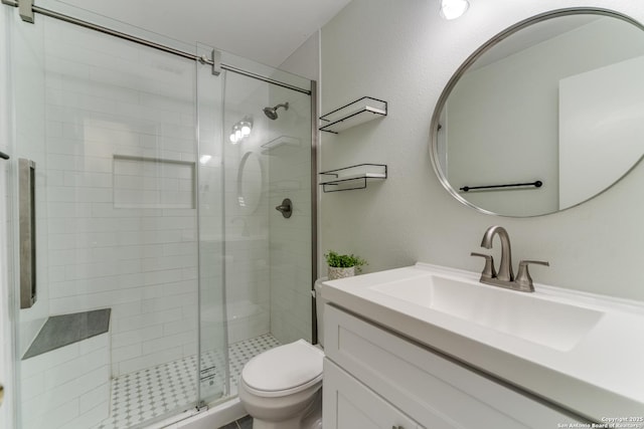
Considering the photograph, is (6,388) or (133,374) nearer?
(6,388)

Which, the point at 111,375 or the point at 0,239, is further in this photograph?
the point at 111,375

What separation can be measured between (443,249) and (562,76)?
0.71 m

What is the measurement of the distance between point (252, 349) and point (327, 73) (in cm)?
208

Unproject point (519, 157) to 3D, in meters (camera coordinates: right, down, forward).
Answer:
(0.70, -0.20, 0.94)

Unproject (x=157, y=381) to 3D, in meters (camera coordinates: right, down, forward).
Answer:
(-1.12, 1.13, 1.81)

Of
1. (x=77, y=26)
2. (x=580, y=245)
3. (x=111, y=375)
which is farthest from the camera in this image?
(x=111, y=375)

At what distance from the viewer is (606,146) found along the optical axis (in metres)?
0.77

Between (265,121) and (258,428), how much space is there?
6.14ft

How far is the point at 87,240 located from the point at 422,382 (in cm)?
214

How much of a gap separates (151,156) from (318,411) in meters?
1.99

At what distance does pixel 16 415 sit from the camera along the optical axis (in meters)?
1.09

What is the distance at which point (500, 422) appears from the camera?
19.5 inches

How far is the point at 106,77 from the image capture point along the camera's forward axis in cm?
180

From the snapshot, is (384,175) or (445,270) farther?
(384,175)

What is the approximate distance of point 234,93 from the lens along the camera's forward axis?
1.82 metres

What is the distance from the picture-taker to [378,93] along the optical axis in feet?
4.75

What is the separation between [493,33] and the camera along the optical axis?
990 millimetres

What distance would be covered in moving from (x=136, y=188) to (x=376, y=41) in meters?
1.87

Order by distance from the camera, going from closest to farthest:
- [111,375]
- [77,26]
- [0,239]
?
[0,239] → [77,26] → [111,375]

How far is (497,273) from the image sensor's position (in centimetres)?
95

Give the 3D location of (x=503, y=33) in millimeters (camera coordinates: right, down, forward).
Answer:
(652, -651, 956)

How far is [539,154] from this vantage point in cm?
89
